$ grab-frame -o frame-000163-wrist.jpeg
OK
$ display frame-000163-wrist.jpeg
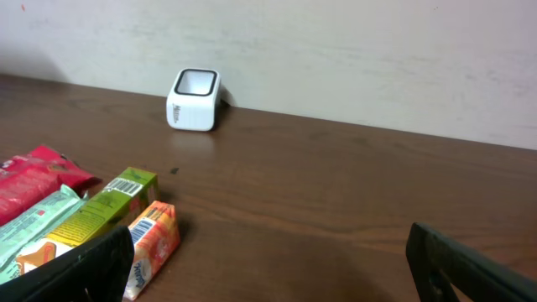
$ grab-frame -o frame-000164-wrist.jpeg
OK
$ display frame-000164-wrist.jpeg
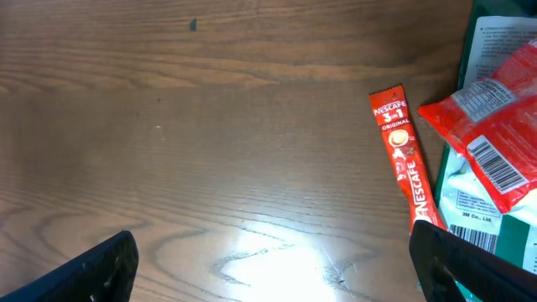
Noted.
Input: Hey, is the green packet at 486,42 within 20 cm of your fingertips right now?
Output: no
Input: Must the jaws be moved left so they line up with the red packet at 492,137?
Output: no
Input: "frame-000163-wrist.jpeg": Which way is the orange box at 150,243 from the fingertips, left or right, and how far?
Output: Just about 10.0 cm to the left.
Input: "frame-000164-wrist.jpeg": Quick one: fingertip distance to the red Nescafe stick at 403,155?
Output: That's about 21.8 cm.
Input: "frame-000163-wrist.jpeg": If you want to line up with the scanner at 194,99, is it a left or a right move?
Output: Should be left.
